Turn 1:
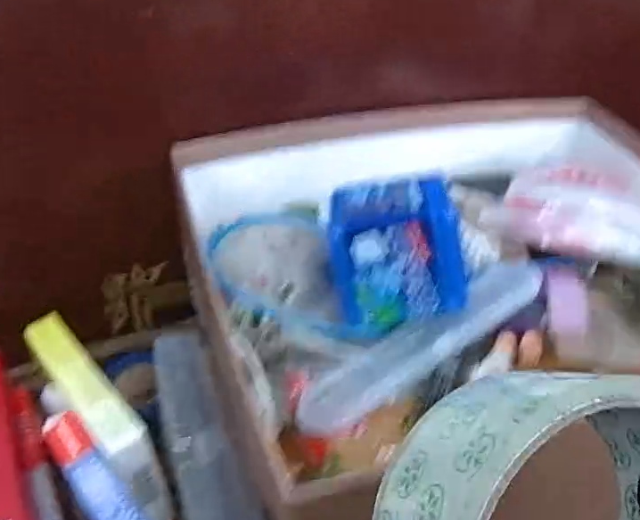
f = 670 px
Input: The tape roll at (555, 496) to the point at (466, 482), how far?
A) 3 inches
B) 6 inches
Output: B) 6 inches
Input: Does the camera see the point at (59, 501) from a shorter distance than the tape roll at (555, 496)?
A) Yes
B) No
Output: B) No
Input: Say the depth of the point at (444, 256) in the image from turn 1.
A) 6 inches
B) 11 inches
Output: B) 11 inches
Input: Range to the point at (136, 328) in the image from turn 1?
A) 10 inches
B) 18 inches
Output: B) 18 inches
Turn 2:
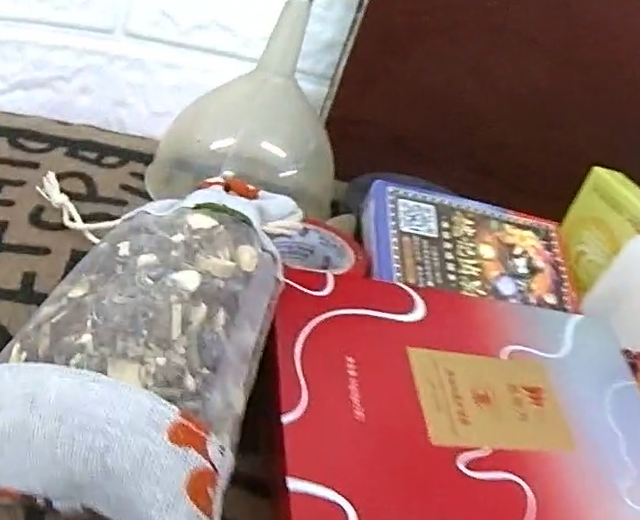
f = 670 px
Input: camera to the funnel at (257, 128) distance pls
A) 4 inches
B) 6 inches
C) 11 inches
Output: C) 11 inches
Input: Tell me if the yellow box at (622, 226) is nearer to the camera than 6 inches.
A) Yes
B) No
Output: B) No
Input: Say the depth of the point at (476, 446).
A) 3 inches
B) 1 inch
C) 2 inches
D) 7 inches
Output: D) 7 inches
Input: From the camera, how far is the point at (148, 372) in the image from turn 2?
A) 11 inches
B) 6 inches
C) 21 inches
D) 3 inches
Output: B) 6 inches
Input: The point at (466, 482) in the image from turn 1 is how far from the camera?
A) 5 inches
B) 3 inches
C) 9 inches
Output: A) 5 inches
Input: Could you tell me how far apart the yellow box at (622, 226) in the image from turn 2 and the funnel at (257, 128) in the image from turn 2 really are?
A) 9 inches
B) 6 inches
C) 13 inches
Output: B) 6 inches
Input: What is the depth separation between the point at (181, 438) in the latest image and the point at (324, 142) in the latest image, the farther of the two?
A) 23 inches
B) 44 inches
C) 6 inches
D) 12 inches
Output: C) 6 inches
